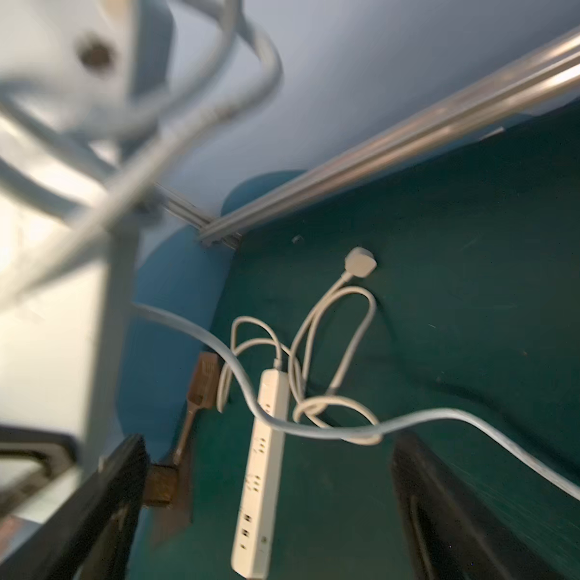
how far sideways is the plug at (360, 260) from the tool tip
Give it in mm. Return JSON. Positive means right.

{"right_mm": 127}

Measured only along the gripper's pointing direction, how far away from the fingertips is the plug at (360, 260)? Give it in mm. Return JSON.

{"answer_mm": 333}

